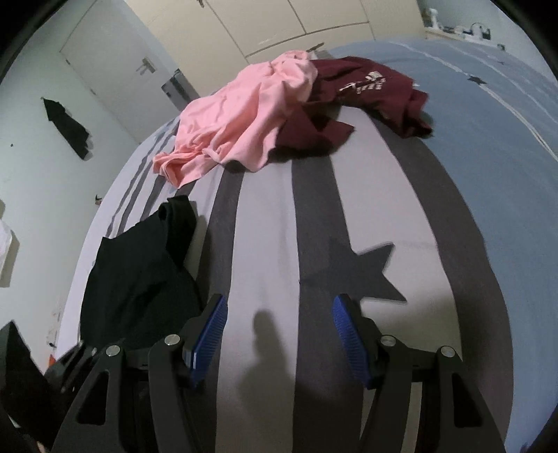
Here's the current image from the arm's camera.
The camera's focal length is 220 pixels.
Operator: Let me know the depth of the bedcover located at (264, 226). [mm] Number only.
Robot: 191
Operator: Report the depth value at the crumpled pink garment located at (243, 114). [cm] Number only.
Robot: 21.4
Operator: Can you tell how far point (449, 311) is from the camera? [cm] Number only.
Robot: 9.4
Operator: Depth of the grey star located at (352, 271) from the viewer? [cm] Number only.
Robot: 13.6
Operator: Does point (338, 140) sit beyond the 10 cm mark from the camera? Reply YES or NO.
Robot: YES.
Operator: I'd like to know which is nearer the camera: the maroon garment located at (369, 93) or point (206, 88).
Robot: maroon garment located at (369, 93)
